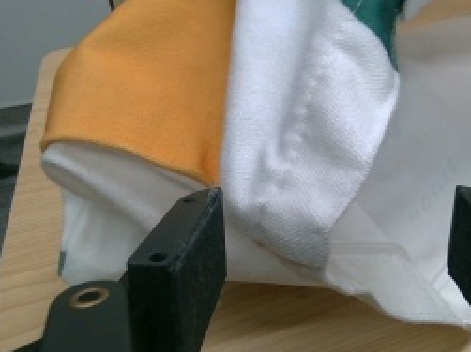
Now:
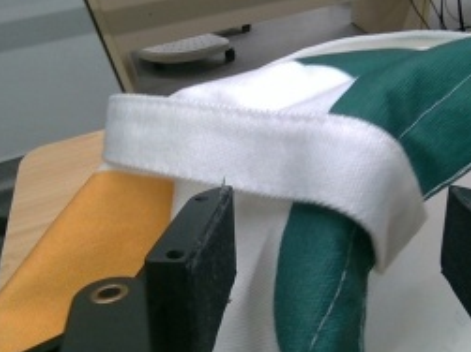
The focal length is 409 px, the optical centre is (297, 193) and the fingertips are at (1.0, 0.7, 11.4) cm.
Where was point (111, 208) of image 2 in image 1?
out of view
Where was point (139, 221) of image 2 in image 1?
[201, 5]
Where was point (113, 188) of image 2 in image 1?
out of view
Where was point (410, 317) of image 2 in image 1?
[409, 158]
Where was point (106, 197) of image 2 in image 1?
out of view
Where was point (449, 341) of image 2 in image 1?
[441, 180]
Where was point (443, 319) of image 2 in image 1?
[437, 161]
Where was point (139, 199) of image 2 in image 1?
out of view
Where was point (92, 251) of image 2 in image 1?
[161, 18]
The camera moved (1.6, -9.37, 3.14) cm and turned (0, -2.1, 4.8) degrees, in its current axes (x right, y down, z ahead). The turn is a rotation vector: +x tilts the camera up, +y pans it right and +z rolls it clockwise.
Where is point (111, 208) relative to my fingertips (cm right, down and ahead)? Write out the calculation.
Match in image 1: out of view, so can't triangulate
Estimated depth ≈ 15.4 cm
Right of the camera = (x - centre x) × depth / focal length = (111 - 297) × 15.4 / 409 = -7.0 cm
Down from the camera = (y - centre y) × depth / focal length = (208 - 193) × 15.4 / 409 = 0.6 cm
From the fingertips = (right, down, depth) - fingertips = (-7.0, 0.6, 15.4) - (1.0, 0.7, 11.4) = (-8.0, -0.1, 4.0) cm
Between the fingers? no
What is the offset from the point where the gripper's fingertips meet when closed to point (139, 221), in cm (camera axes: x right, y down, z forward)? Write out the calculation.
Match in image 1: (201, 5)
Lens distortion: small
With the camera's turn undone = (201, 5) rotated by (0, 2.1, -4.8) degrees = (201, 15)
Disparity in y = 15 - 221 = -206 px
Pixels from centre = 15 - 193 = -178 px
Depth = (focal length × move down - pixels from centre × move ahead) / disparity = (409 × (-9.37) - (-178) × 3.14) / (-206) = (-3832.33 - (-558.92)) / (-206) = -3273.41 / (-206) = 15.9 cm
Right of the camera = (x - centre x) × depth / focal length = (139 - 297) × 15.9 / 409 = -6.1 cm
Down from the camera = (y - centre y) × depth / focal length = (221 - 193) × 15.9 / 409 = 1.1 cm
From the fingertips = (right, down, depth) - fingertips = (-6.1, 1.1, 15.9) - (1.0, 0.7, 11.4) = (-7.1, 0.4, 4.5) cm
Between the fingers? no
